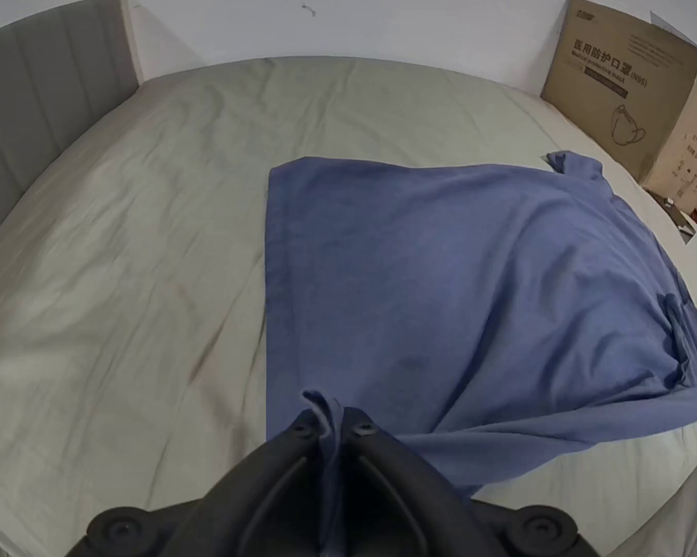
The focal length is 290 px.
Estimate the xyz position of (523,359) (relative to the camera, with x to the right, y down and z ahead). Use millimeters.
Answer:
(134, 60, 193)

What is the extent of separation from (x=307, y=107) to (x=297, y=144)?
14.5 centimetres

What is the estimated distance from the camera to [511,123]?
0.539m

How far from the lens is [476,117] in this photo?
0.513 metres

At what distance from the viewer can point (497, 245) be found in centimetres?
26.5

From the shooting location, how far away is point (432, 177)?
0.323 meters

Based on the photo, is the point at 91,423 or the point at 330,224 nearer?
the point at 91,423

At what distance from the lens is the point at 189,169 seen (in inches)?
12.45

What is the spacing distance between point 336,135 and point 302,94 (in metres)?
0.204

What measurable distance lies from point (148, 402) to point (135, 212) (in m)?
0.219

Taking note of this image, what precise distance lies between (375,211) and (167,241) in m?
0.200

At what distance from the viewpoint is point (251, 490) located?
2.23 inches

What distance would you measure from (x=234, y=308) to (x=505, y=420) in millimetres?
207

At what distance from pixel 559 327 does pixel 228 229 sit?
0.307 metres

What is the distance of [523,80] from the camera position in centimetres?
86.5

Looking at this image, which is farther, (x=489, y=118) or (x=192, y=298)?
(x=489, y=118)

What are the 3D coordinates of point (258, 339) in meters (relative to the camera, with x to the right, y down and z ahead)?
(-0.061, 0.041, 0.191)

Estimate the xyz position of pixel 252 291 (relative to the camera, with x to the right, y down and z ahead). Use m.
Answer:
(-0.072, 0.010, 0.214)

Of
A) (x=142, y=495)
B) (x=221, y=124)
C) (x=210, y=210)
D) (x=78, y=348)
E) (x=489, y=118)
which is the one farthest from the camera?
(x=489, y=118)

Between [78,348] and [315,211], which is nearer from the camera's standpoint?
[78,348]

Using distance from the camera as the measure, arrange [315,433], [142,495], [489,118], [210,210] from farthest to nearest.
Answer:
[489,118]
[210,210]
[142,495]
[315,433]

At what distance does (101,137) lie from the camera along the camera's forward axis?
410mm

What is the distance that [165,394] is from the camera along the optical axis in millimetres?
158
